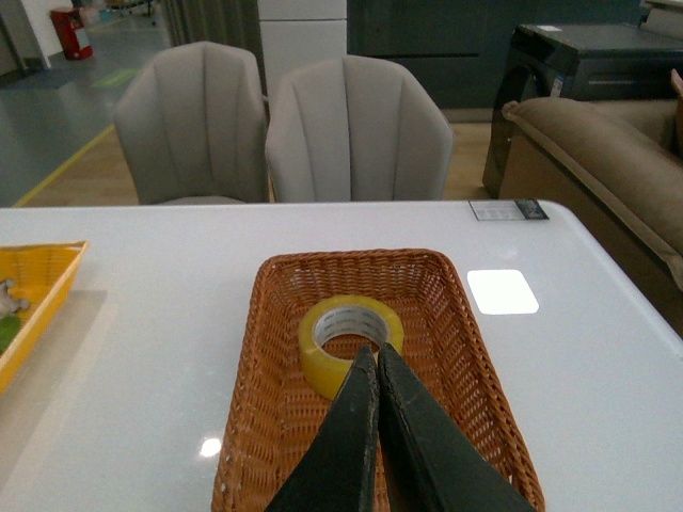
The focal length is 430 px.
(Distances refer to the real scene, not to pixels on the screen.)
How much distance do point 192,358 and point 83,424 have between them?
0.127m

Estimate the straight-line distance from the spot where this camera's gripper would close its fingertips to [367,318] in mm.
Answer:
387

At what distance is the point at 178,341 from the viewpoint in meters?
0.536

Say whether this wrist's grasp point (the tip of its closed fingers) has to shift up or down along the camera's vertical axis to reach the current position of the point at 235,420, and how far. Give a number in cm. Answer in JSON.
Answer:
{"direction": "down", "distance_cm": 11.5}

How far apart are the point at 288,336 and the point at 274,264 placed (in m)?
0.094

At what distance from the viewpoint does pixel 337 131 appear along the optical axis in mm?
1054

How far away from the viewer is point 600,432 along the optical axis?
0.437 m

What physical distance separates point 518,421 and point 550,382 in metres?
0.076

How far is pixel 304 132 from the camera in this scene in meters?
1.038

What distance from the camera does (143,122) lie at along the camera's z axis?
4.191 ft

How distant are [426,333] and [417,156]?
63.3cm

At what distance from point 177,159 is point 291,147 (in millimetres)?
559

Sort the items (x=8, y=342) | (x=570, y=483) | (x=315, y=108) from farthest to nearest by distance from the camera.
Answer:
(x=315, y=108) > (x=8, y=342) > (x=570, y=483)

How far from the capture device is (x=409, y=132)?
1.034 meters

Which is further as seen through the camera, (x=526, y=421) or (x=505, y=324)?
(x=505, y=324)

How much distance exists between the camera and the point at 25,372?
496 millimetres

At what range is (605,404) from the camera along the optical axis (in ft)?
1.526

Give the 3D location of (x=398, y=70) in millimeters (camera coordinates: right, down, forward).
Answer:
(135, -451, 1002)

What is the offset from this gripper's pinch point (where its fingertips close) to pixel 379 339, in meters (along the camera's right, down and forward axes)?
(0.035, 0.067, 0.383)

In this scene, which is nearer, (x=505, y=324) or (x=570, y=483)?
(x=570, y=483)

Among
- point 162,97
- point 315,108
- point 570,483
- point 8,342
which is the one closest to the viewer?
point 570,483

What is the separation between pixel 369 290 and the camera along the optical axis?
22.27 inches

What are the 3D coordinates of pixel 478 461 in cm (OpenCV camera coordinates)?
(2.1, 3.1, 6.4)

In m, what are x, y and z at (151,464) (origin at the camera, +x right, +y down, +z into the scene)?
(-0.185, 0.198, 0.409)

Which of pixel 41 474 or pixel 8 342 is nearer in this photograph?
pixel 41 474

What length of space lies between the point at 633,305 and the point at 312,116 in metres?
0.767

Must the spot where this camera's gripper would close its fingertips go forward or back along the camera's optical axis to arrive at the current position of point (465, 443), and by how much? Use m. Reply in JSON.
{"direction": "back", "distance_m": 0.032}
